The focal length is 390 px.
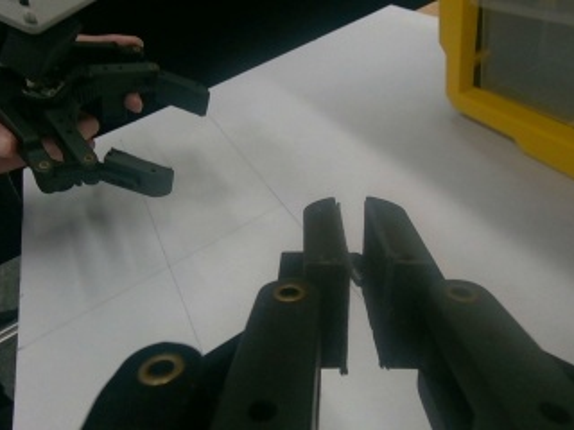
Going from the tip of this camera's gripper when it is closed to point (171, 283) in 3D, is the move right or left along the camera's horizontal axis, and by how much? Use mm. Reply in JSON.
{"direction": "left", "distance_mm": 94}

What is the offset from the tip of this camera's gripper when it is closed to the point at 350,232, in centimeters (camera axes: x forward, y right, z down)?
(14.6, 2.6, 0.5)

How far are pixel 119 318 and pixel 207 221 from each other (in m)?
0.089

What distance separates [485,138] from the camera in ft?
0.931

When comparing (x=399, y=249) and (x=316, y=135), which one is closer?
(x=399, y=249)

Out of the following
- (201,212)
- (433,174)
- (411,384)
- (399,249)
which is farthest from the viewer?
(201,212)

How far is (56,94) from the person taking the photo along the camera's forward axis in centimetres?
24.7

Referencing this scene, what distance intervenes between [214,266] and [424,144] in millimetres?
184

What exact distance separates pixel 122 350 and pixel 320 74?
0.327 meters

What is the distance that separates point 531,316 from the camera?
18.6 centimetres

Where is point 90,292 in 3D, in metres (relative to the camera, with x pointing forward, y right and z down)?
(0.282, -0.137, 0.055)

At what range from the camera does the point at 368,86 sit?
0.381 m

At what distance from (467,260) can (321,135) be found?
6.85 inches

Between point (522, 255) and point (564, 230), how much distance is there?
0.031 meters

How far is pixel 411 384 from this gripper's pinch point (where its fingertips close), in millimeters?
111

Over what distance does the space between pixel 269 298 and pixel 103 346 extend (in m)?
0.218

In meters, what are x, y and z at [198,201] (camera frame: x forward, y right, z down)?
(0.323, -0.071, -0.011)

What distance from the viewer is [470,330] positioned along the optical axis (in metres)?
0.059

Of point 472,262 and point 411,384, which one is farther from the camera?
point 472,262

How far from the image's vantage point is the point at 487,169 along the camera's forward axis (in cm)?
26.3

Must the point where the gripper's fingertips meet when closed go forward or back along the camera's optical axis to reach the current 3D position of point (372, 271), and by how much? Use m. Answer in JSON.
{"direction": "back", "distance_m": 0.025}

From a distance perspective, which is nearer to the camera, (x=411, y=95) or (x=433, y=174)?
(x=433, y=174)

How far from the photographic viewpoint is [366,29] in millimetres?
478

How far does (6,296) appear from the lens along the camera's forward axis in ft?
4.396

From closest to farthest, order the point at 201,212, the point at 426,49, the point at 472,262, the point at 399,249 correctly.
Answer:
the point at 399,249 → the point at 472,262 → the point at 201,212 → the point at 426,49

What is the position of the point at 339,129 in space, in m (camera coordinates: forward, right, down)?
(0.342, 0.047, -0.075)

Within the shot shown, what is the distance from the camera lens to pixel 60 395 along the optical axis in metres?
0.232
